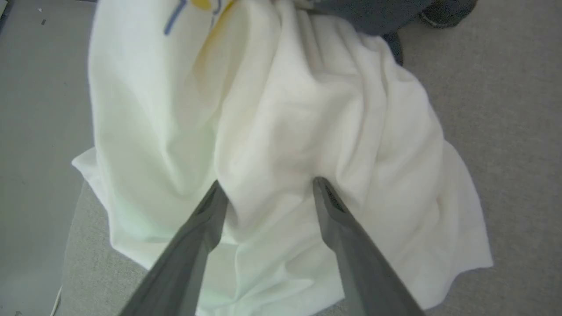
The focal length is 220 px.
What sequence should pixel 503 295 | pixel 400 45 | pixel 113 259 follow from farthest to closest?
pixel 113 259 > pixel 400 45 > pixel 503 295

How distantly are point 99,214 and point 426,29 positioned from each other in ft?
1.026

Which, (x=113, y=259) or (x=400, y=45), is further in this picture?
(x=113, y=259)

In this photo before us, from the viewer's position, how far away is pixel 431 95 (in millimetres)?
141

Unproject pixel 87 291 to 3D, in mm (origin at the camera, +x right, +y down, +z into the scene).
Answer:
(-172, 125, 184)

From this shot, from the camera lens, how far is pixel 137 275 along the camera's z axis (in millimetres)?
169

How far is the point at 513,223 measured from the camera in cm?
11.6

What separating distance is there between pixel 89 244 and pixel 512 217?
320mm

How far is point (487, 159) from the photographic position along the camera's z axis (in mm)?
126

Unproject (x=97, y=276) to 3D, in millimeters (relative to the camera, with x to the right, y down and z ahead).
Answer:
(-160, 108, 183)

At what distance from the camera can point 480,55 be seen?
0.464 ft

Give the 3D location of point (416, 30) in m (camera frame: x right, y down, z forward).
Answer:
(0.102, -0.091, 0.155)

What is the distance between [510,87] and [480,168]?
0.061m

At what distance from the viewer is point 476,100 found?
135 millimetres

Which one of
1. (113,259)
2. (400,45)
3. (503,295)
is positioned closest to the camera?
(503,295)

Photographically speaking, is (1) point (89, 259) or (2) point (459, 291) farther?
(1) point (89, 259)

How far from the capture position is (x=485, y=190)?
0.401 ft

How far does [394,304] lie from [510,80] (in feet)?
0.568

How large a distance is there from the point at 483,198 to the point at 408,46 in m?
0.112

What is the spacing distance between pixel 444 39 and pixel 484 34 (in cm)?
2.8

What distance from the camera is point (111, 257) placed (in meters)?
0.179

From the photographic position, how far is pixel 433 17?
0.149m

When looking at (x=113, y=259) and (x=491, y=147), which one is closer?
(x=491, y=147)
